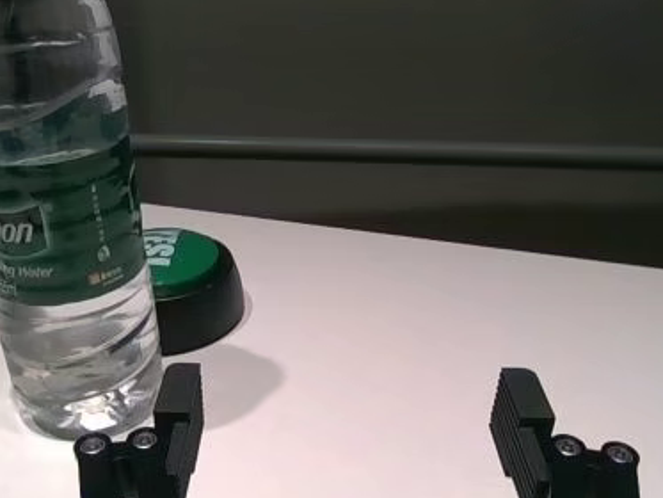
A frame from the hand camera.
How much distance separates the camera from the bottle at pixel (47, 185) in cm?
approximately 22.4 cm
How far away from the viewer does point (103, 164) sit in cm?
approximately 23.5 cm
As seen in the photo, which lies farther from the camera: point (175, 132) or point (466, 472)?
point (175, 132)
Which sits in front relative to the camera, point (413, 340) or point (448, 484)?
point (448, 484)
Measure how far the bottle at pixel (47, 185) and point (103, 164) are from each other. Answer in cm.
approximately 2.0 cm
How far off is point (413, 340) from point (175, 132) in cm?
approximately 67.8 cm
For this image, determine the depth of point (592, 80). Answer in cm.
approximately 83.8 cm
